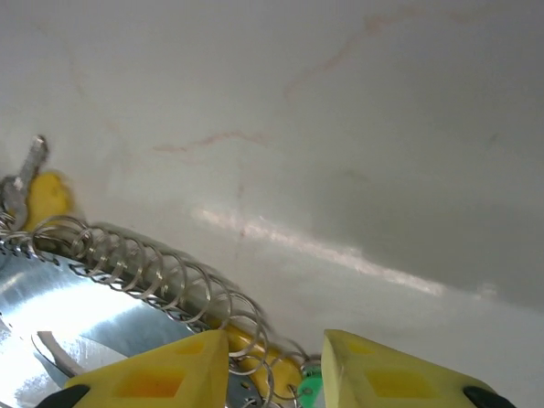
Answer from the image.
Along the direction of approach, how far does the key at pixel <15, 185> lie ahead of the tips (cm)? Around 8.8 centimetres
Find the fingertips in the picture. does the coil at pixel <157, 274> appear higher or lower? Higher
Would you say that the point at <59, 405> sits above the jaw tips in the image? No
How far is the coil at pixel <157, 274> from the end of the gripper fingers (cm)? Around 7.4 centimetres
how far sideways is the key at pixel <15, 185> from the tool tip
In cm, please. Left 12.3 centimetres
